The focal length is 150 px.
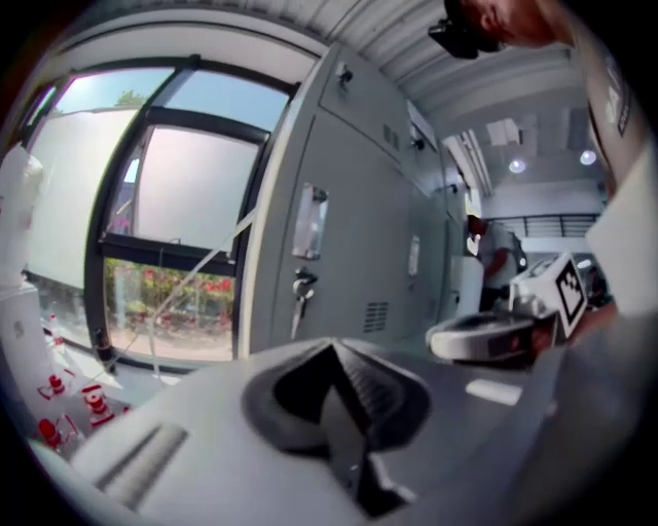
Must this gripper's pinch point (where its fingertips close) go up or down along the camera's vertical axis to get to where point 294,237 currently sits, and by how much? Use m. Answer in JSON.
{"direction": "up", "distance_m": 0.087}

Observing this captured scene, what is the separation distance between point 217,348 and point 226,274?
19.10 inches

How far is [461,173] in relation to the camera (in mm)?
255

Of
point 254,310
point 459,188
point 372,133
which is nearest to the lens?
point 254,310

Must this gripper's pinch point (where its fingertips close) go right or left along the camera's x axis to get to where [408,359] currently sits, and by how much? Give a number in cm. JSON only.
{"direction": "right", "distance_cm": 3.1}

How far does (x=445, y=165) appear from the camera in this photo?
561 mm

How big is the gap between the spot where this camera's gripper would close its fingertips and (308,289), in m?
0.116

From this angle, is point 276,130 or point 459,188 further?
point 276,130

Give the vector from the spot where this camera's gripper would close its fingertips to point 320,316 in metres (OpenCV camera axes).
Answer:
(-0.023, 0.031, 0.122)

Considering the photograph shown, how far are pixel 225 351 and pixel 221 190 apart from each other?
980 mm

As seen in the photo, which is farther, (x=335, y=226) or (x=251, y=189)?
(x=251, y=189)

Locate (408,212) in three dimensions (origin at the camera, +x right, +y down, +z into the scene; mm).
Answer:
(198, -128, 356)

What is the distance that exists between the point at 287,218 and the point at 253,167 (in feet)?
2.879

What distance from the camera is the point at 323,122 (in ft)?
0.730

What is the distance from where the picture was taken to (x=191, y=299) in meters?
0.679

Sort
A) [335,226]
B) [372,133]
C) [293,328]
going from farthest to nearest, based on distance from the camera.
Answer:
[372,133] → [335,226] → [293,328]

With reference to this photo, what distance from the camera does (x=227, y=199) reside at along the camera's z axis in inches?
29.92

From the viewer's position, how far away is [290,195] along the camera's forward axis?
20.1cm

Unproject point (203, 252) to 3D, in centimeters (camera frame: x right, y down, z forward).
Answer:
(-65.3, -5.4, 66.5)

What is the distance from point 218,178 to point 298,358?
105.5cm

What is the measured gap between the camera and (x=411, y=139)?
389 mm

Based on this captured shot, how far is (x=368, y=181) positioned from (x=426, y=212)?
25.5 cm

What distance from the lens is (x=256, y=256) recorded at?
18.5cm

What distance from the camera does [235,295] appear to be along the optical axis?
0.752 metres

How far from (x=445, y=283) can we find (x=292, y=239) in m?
0.584

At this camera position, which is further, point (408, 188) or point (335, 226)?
point (408, 188)

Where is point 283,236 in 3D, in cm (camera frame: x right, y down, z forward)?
(-6.2, -3.4, 19.9)
